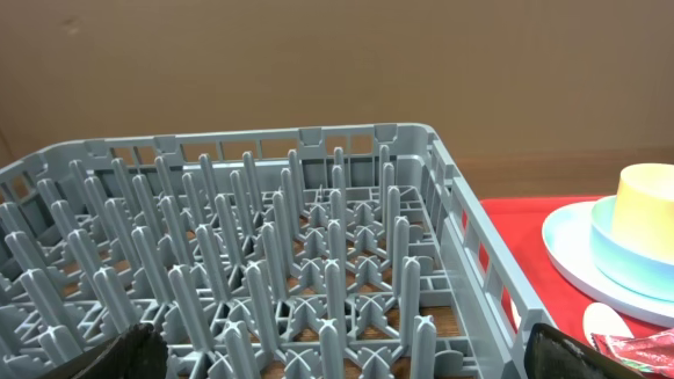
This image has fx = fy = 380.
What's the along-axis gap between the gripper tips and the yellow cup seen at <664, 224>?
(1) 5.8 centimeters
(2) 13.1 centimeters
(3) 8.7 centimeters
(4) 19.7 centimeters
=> 4
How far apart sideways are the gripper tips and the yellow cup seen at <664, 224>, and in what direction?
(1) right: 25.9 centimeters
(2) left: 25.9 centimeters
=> 1
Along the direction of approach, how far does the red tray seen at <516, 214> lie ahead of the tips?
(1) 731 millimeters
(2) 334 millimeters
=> 2
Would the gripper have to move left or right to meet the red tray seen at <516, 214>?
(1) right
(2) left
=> 1
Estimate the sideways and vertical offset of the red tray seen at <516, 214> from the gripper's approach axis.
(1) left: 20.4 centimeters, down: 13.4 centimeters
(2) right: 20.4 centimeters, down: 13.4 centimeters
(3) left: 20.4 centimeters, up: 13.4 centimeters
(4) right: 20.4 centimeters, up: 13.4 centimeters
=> 2
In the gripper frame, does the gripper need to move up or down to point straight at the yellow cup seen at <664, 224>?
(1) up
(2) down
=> 2
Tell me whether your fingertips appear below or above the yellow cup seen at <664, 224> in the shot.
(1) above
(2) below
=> 2
